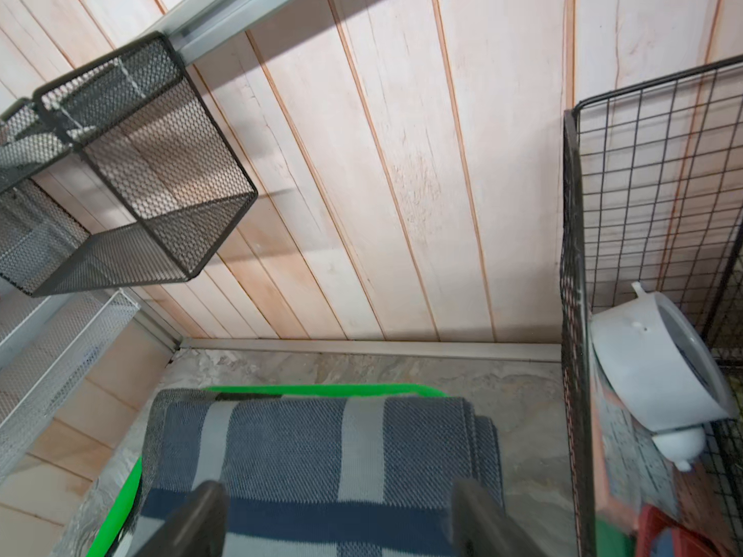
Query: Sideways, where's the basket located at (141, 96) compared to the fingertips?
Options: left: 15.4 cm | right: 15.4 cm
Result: left: 15.4 cm
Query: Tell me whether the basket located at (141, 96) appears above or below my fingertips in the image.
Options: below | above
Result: above
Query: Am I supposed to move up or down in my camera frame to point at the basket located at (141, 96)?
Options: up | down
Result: up
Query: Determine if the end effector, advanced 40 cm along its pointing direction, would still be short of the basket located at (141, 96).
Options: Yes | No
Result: No
